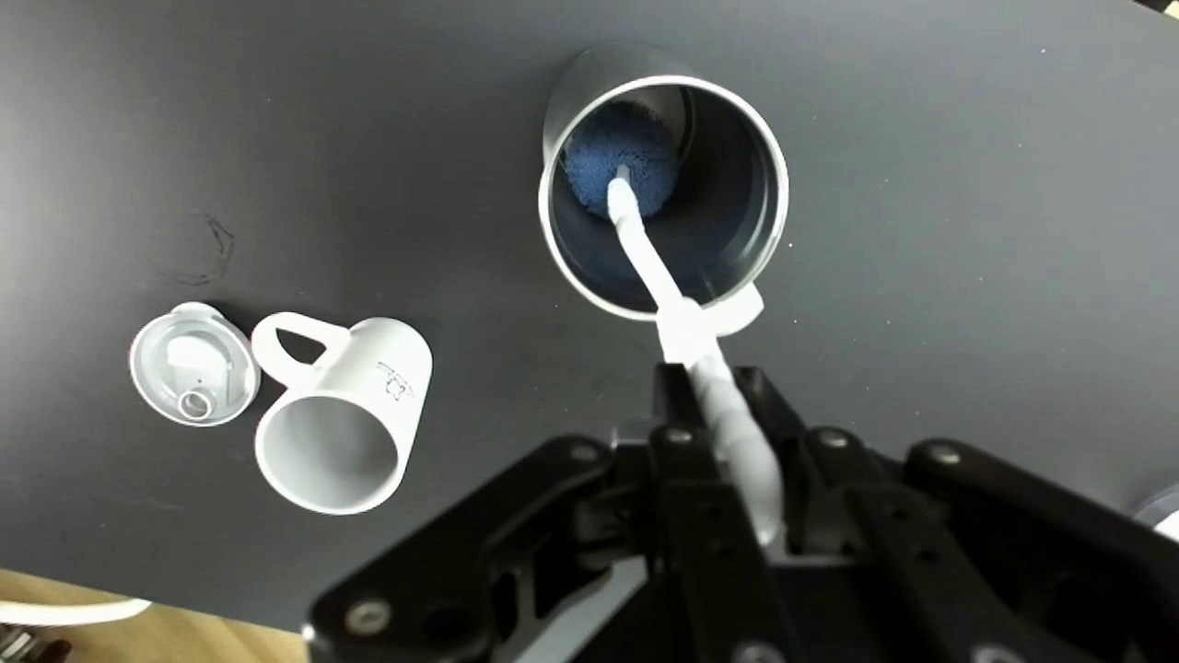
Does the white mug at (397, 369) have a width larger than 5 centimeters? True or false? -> true
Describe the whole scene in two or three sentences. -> A black gripper holds a white-handled brush whose blue head is inside a cup with a dark interior. To the left, a white mug lies on its side next to a round, pale lid. Everything rests on a dark tabletop, with a bit of wood-coloured surface visible at the lower left.
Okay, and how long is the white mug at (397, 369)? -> 12.6 centimeters
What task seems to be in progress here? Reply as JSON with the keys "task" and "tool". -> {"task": "cleaning the inside of a cup", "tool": "brush"}
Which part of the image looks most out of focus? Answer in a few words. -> The gripper in the foreground
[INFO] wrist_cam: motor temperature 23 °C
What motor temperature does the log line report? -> The log line reports a motor temperature of 23 °C.
